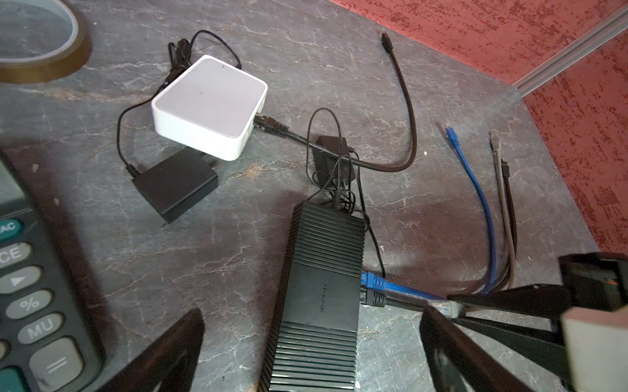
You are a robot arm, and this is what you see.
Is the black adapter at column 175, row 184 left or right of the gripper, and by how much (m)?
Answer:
Left 0.10m
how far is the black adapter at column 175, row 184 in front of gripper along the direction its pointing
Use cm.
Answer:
9cm
